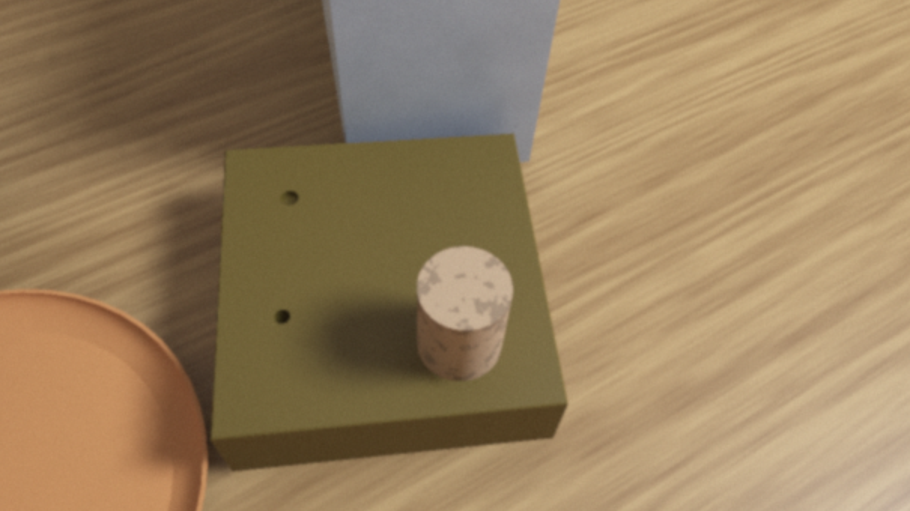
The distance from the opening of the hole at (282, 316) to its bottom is 0.9 centimetres.
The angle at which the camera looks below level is 58 degrees.
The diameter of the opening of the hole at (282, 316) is 0.5 centimetres.
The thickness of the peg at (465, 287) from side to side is 2.7 centimetres.
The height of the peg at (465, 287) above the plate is 3.6 centimetres.
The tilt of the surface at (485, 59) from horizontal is 90 degrees.
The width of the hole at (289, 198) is 0.7 centimetres.
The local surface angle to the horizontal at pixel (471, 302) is 0 degrees.
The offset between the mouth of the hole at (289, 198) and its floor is 0.3 centimetres.
